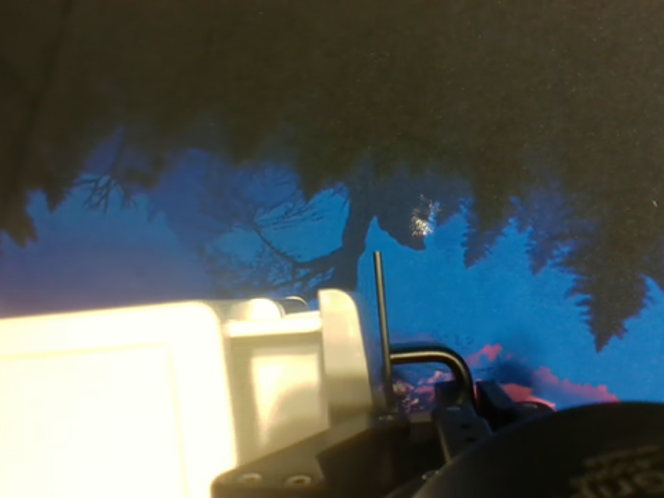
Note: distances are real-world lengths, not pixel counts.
How far off is the point at (476, 65) from the point at (512, 244)? Answer in a sentence. The distance from the point at (512, 244) to the point at (476, 65) is 4.4 in.
From the camera, how far is the point at (617, 44)? Answer in a sentence. From where the picture was taken, the point at (617, 44) is about 14.7 in away.
Find the distance between the point at (650, 119) and the camera. Answer in a sentence. The estimated depth of the point at (650, 119) from the camera is 14.5 in.
For the log: distance between the point at (61, 68) and the point at (223, 98)? Answer in a sentence. A straight line from the point at (61, 68) to the point at (223, 98) would be 4.1 in long.
How far does the camera sit from the point at (476, 65)? Answer in a sentence. The distance between the lens and the point at (476, 65) is 15.0 in.
Please tell me the depth of the point at (223, 98) as seen from the camera. Answer in a sentence. From the lens, the point at (223, 98) is about 15.5 in away.
Distance of the point at (512, 244) from the lens? Answer in a sentence. By my estimate, the point at (512, 244) is 14.7 in from the camera.
For this image, is the point at (61, 68) less than 8 in away from the camera? No.
